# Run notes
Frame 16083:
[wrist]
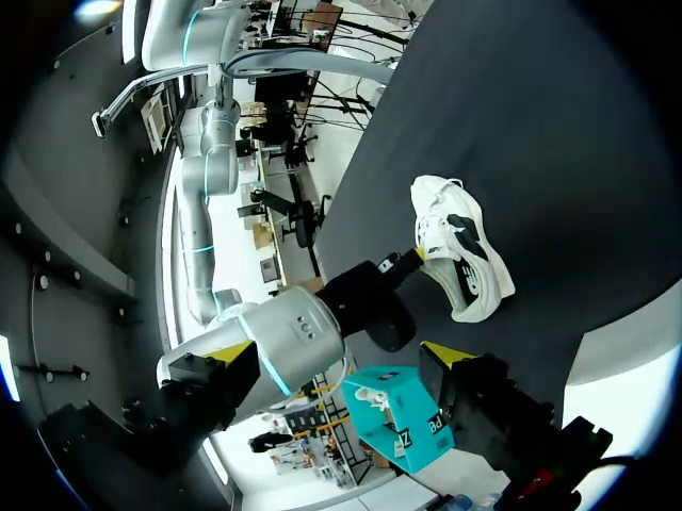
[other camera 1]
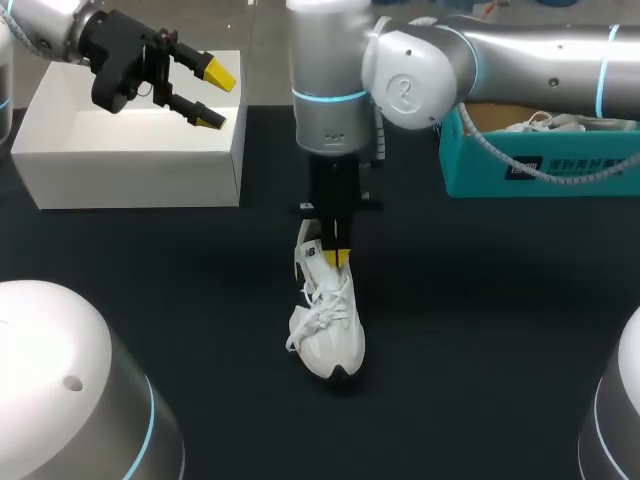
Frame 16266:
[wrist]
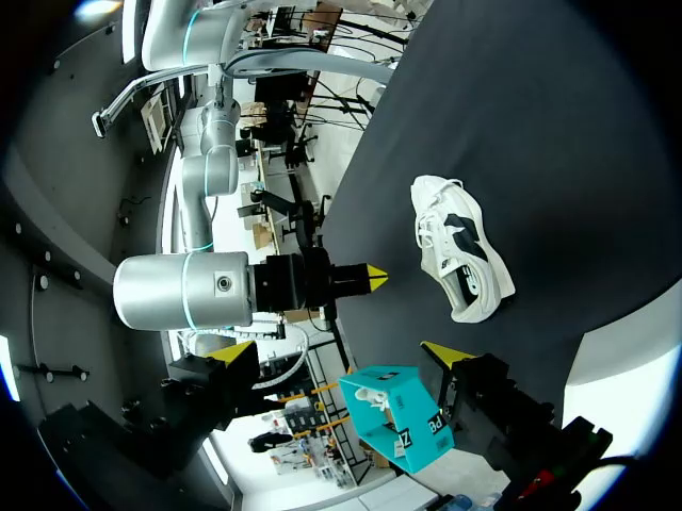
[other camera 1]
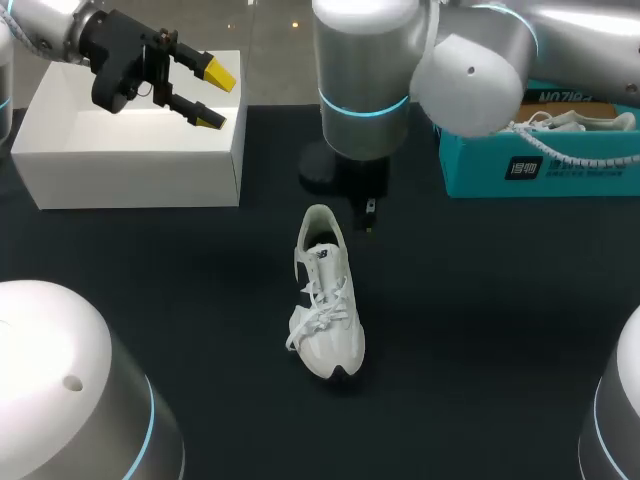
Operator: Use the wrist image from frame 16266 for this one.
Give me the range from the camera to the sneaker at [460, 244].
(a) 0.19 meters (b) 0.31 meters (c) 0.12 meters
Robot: b
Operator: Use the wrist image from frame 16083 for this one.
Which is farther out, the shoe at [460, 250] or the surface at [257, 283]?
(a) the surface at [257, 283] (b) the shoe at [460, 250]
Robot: a
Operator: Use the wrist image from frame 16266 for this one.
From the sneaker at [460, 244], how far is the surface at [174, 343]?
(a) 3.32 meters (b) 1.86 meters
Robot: a
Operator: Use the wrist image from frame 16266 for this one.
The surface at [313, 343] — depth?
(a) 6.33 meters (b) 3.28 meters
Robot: b
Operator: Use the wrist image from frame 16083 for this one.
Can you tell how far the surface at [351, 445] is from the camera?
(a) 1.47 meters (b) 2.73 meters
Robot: b
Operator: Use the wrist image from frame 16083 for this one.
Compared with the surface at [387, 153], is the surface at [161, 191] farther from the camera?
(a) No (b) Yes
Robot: b
